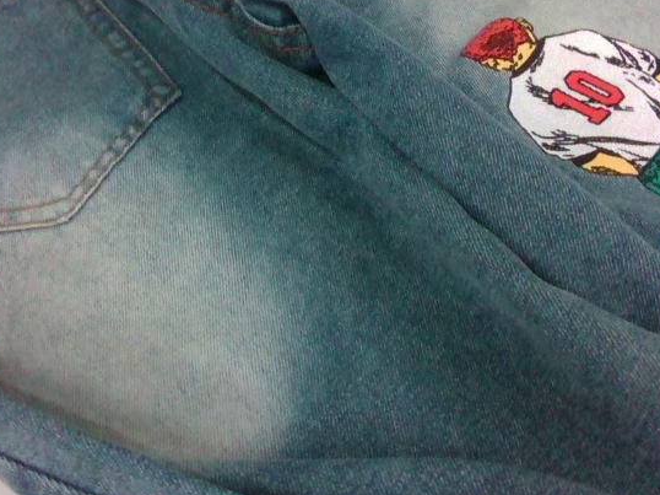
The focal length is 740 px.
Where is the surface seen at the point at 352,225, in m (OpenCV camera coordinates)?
(0.008, -0.008, 0.268)

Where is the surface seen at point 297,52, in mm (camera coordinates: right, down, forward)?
(-13, -76, 289)

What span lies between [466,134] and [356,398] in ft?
0.316

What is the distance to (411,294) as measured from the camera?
253 millimetres

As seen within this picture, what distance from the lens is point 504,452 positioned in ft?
0.738

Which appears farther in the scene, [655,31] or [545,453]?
[655,31]

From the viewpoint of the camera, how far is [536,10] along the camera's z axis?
1.052 feet

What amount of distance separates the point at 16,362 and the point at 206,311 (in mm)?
66

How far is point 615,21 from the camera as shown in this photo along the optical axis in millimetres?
313

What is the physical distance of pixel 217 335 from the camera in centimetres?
25.4

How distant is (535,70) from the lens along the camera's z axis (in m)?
0.302

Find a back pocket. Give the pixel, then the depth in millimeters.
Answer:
(37, 109), 306 millimeters

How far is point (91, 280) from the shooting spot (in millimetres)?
269

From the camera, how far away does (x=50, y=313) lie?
0.264 metres

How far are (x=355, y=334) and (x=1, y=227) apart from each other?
0.141 meters

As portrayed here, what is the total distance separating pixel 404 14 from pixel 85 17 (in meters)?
0.141

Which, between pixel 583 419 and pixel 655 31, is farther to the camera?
pixel 655 31
